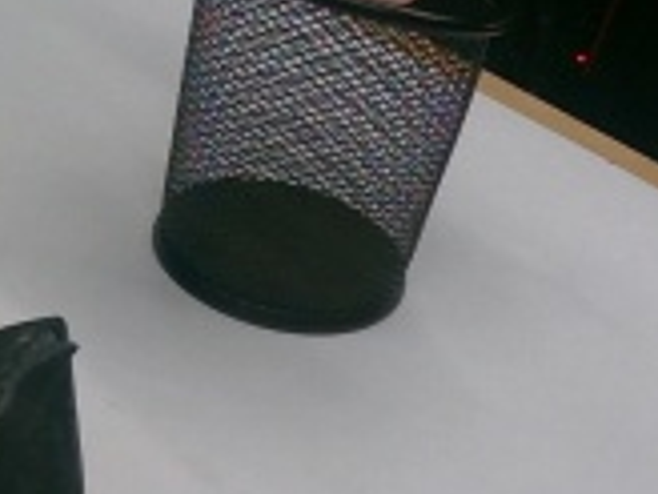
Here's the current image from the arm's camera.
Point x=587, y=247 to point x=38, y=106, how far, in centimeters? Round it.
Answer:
The distance is about 22 centimeters.
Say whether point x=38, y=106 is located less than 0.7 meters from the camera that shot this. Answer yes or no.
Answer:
Yes.
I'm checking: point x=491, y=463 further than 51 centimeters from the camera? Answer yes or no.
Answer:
No.
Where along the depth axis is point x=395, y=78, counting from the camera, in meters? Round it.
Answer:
Estimated at 0.22 meters.
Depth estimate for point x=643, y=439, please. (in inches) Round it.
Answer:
I'd estimate 10 inches.
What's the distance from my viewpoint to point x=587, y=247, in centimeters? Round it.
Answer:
36 centimeters.
